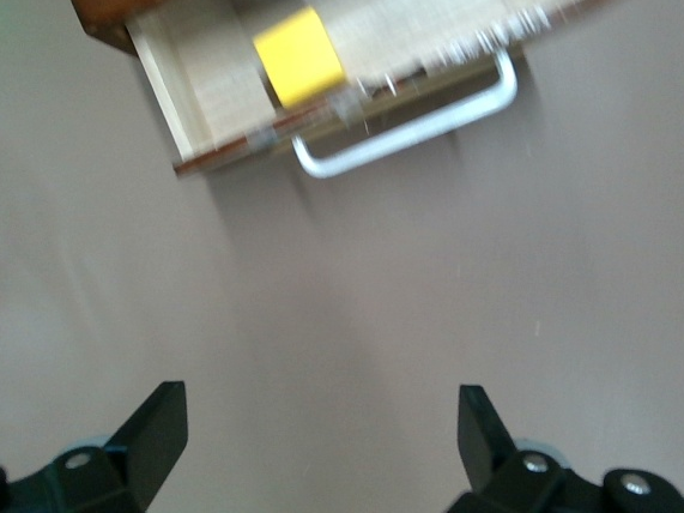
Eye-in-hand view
If you faced the camera, which of your ears, right or left, would be nearer to the handle?
(a) left
(b) right
Answer:
(a) left
If the handle were pushed farther away from the gripper in the camera view, which side of the gripper would it end up on, right or left?
(a) left
(b) right
Answer:
(b) right
